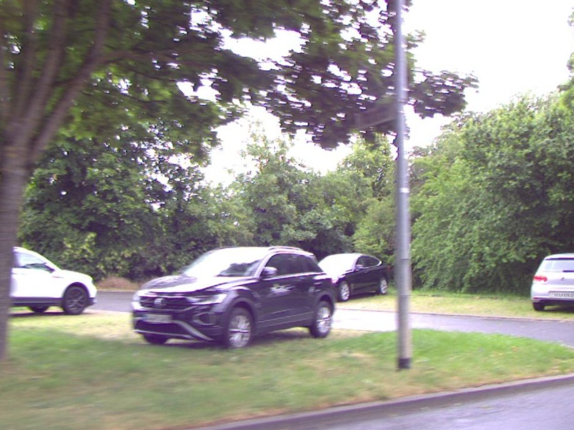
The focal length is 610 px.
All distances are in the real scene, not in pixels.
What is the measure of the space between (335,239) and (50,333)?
2718 cm

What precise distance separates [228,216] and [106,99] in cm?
2309

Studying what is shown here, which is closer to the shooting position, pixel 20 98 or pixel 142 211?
pixel 20 98

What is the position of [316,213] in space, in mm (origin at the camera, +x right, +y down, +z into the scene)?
(1718, -82, 36891)

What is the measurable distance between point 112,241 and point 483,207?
54.0 feet

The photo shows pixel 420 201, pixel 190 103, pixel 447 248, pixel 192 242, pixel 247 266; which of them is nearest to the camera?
pixel 190 103

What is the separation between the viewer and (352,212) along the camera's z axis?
38277mm

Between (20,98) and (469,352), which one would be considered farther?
(469,352)

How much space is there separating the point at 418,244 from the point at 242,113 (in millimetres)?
14238

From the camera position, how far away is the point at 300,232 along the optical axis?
3435 cm

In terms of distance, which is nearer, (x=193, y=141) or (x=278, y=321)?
(x=278, y=321)

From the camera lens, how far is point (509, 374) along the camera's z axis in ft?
22.5

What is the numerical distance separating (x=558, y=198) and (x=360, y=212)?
770 inches

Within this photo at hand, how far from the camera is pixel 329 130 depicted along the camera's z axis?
8515 millimetres

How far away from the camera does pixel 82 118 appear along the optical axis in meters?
9.88

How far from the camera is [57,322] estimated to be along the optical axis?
12.7 m

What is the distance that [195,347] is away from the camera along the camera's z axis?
900 centimetres

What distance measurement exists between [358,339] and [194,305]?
9.00 feet

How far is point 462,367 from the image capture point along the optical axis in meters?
6.91

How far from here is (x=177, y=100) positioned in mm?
9087

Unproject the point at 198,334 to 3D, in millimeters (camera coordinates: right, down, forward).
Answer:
(-1217, 1569, 8303)

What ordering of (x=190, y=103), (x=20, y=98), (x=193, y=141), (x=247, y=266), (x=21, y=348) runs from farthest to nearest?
1. (x=247, y=266)
2. (x=193, y=141)
3. (x=190, y=103)
4. (x=21, y=348)
5. (x=20, y=98)

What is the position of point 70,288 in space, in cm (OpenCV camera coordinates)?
(-553, 181, 1533)
